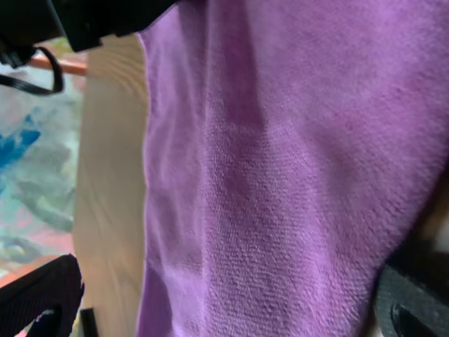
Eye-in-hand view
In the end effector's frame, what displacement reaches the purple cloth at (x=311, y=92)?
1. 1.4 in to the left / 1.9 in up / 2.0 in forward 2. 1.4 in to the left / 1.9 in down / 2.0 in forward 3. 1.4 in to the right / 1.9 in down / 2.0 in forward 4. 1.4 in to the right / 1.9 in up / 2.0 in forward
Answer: 4
